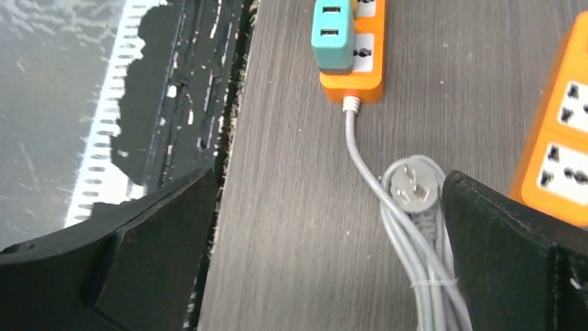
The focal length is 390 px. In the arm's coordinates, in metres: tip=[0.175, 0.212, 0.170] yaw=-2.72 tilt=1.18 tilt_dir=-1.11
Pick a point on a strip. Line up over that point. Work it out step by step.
Strip: at (365, 82)
Where the gripper would land: (349, 218)
Gap right in the picture: about 0.016 m
Gap up in the picture: about 0.100 m
Picture right, in the arm's axes = (cos(yaw), sin(yaw)) = (cos(-2.72), sin(-2.72)) = (-0.912, -0.409)
Picture up, in the arm's axes = (-sin(yaw), cos(yaw)) = (0.409, -0.912)
Move = gap right * picture right + gap up * picture up = 0.016 * (-0.912, -0.409) + 0.100 * (0.409, -0.912) = (0.026, -0.098) m
Goal = tip + move = (0.175, 0.212) + (0.026, -0.098) = (0.201, 0.114) m
Length of the move = sqrt(0.026^2 + (-0.098)^2) = 0.101 m
Lined up before the move (within 0.02 m)? 0.101 >= 0.02, so no
